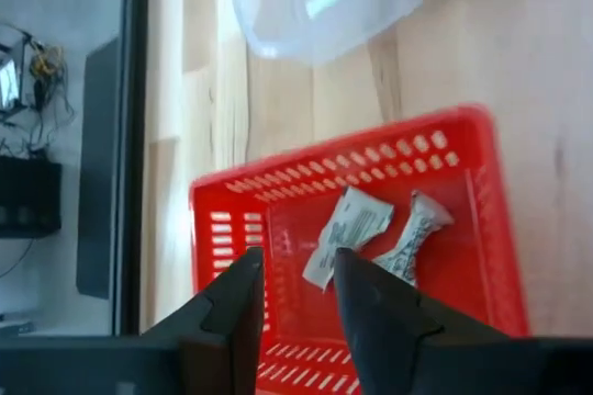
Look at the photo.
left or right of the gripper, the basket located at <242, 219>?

left

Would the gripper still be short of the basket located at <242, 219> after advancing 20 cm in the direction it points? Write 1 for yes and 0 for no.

0

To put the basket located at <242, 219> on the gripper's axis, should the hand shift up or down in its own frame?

down

